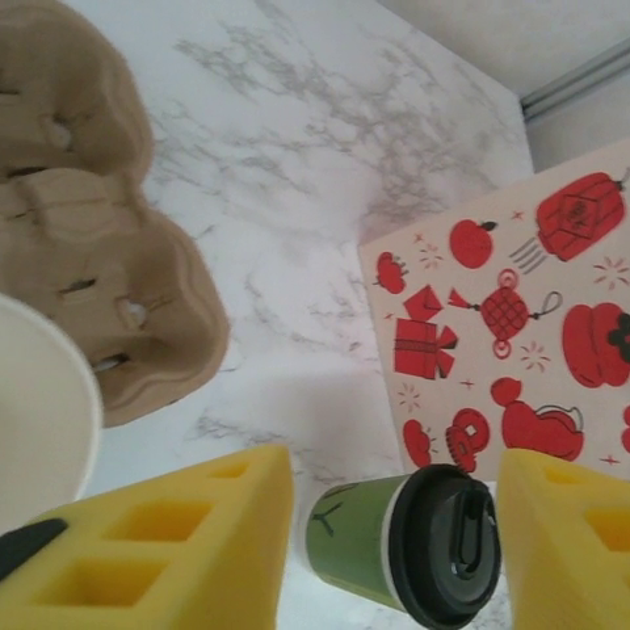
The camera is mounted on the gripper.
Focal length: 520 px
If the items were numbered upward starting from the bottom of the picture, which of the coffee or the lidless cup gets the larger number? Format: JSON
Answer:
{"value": "the lidless cup"}
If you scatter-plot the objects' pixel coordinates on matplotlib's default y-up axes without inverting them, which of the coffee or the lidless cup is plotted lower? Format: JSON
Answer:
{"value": "the lidless cup"}
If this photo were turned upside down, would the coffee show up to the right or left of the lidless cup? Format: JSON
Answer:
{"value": "left"}
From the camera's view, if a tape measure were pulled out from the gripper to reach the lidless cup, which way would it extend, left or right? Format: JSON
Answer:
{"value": "left"}
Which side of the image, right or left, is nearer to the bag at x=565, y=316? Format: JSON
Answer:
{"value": "right"}
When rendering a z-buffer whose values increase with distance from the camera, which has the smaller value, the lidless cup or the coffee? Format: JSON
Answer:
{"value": "the lidless cup"}
